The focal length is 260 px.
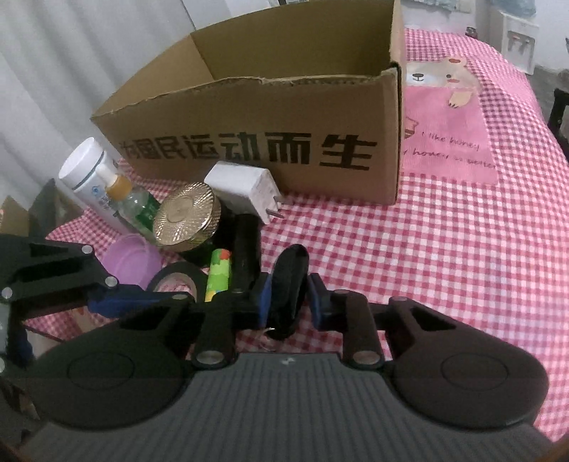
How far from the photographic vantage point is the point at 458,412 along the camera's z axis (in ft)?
0.107

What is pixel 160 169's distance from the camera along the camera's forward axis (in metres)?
0.265

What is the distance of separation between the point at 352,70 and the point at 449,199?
22.2 centimetres

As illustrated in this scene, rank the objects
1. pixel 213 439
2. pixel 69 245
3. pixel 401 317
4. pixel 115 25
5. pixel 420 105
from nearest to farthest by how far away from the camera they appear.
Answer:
pixel 213 439, pixel 401 317, pixel 69 245, pixel 420 105, pixel 115 25

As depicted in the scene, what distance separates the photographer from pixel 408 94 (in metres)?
0.256

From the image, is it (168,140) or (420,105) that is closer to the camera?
(168,140)

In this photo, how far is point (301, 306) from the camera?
0.472 feet

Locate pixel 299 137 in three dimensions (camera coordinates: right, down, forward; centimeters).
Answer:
(0.7, -5.0, 15.8)

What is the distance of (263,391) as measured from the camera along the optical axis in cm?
4.4

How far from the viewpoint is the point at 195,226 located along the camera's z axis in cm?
17.2

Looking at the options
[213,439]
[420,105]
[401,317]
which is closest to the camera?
[213,439]

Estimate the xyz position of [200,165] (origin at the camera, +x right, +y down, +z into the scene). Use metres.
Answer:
(-0.080, -0.048, 0.229)

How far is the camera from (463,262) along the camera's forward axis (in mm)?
147

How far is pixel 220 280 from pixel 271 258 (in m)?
0.041

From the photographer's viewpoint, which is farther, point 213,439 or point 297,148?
point 297,148

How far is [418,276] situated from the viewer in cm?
15.2

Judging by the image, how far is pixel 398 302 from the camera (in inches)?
3.37

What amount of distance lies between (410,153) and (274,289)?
163mm

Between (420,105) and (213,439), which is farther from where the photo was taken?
(420,105)

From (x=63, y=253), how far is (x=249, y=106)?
136mm

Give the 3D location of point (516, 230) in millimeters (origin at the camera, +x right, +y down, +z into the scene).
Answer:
(169, 9, 142)

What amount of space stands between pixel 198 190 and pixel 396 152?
13.9 cm

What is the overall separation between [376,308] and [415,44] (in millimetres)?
413
